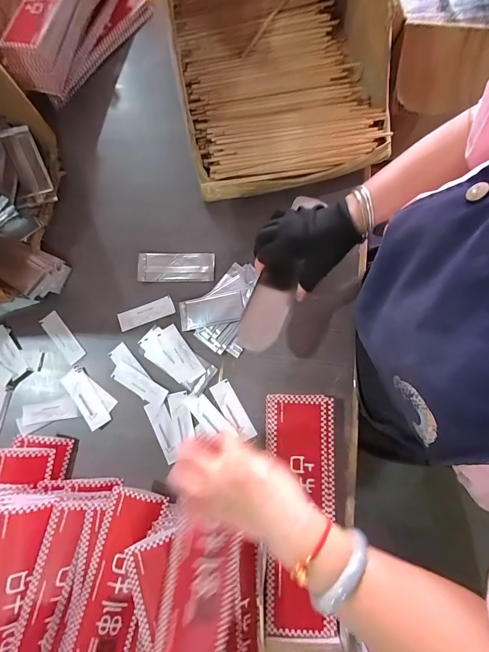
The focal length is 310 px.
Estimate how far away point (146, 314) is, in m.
0.49
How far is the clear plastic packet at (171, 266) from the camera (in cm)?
50.5
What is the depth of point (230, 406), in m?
0.45
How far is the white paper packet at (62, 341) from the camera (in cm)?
49.6
